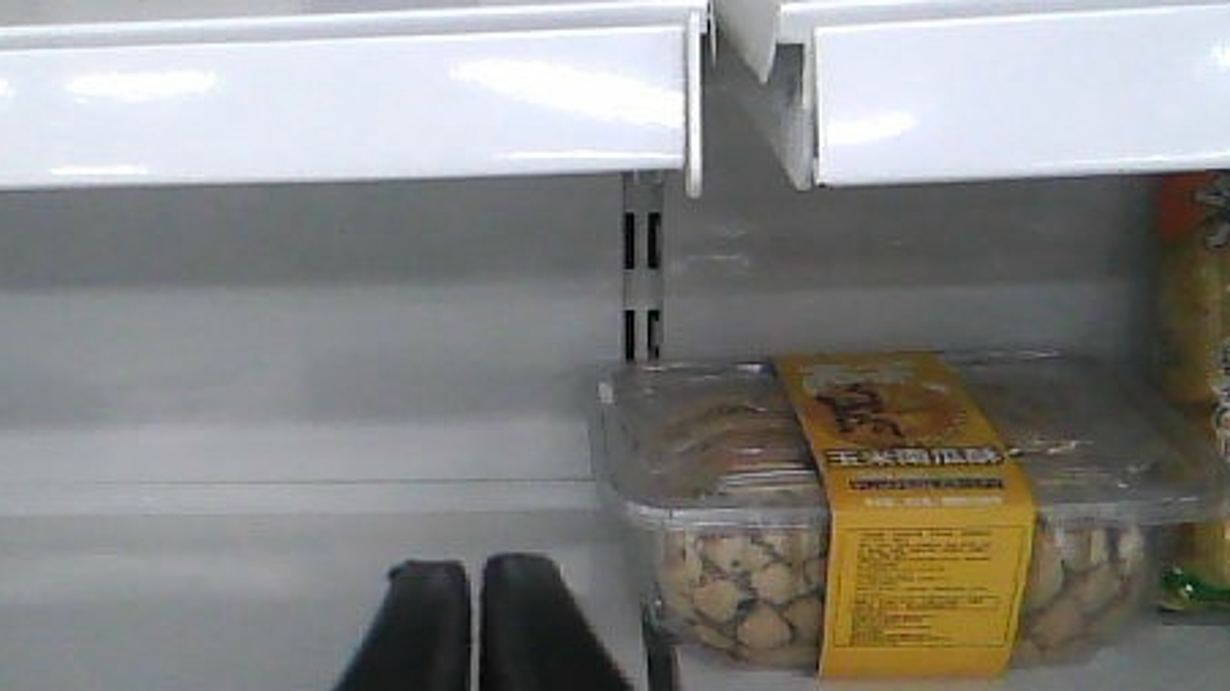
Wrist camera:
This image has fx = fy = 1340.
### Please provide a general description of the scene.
The photo shows white and grey shelving, with the left section empty and packaged goods on the right. A clear plastic tub with a yellow band stands on the right section, and another colourful package is partly visible at the right edge. Two dark gripper fingers extend into view from the bottom.

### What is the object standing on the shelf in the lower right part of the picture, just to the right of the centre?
It is a clear plastic container of small, light brown food pieces with a printed band wrapped around it.

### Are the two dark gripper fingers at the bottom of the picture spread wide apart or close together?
The two gripper fingers are close together, with only a narrow gap between them.

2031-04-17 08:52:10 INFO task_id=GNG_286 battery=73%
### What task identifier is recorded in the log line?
GNG_286

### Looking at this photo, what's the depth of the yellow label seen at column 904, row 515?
Roughly 498 millimetres.

